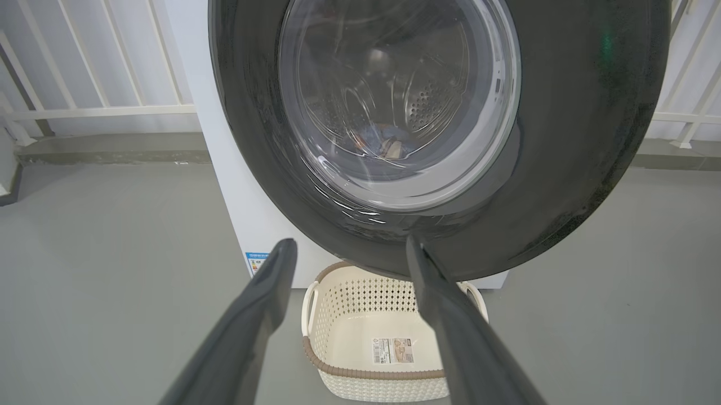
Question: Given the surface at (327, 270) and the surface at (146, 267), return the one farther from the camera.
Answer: The surface at (146, 267), I'd say.

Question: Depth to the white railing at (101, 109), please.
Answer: Looks like 1.119 metres.

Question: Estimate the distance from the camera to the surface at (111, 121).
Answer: Roughly 1.168 metres.

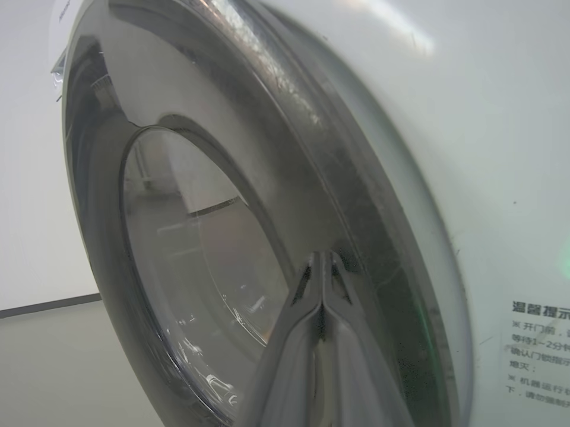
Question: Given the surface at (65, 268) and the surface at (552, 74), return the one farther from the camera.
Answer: The surface at (65, 268), I'd say.

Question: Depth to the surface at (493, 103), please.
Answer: Looks like 0.083 metres.

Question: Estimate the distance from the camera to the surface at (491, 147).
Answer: Roughly 0.086 metres.

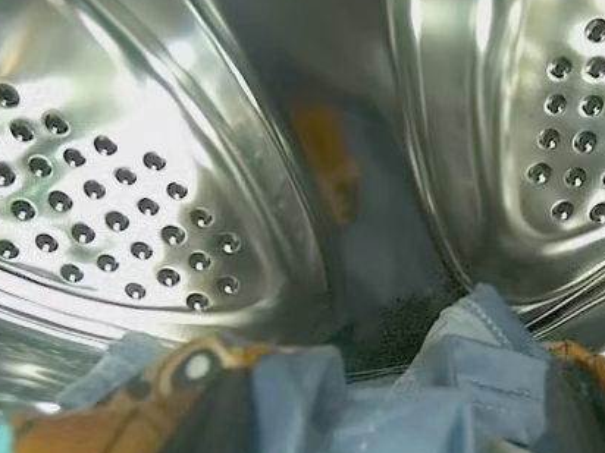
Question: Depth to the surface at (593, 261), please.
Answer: Looks like 0.299 metres.

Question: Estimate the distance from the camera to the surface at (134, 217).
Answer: Roughly 0.327 metres.

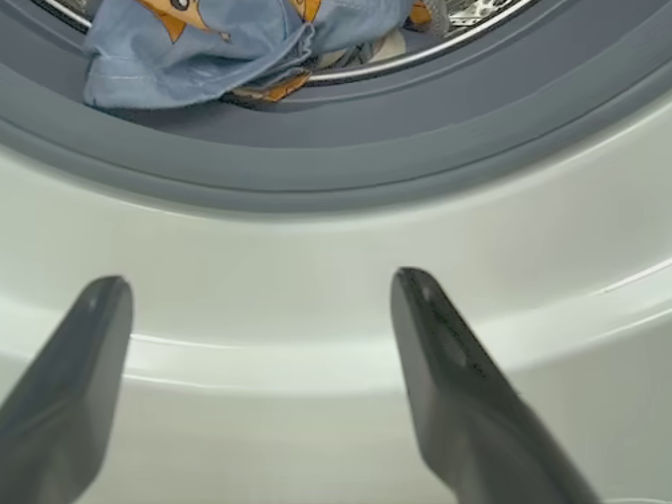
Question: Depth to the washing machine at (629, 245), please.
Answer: Looks like 0.242 metres.

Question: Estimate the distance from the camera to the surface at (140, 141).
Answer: Roughly 0.206 metres.

